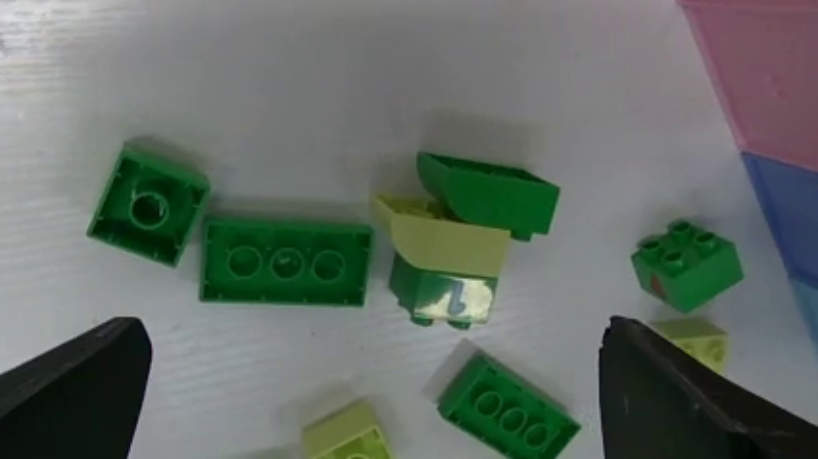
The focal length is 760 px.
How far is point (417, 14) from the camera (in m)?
0.276
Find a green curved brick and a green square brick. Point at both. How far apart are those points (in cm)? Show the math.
Green curved brick: pixel (481, 191), depth ≈ 27.3 cm
Green square brick: pixel (152, 204), depth ≈ 25.8 cm
Offset in the image plane ≈ 11.5 cm
Depth offset = 27.3 - 25.8 = 1.5 cm
Distance = √(offset in the image plane² + depth offset²) = √(11.5² + 1.5²) = 11.6 cm
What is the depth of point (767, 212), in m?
0.347
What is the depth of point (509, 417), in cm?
34.0
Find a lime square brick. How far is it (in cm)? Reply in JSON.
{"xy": [348, 454], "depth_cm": 30.8}
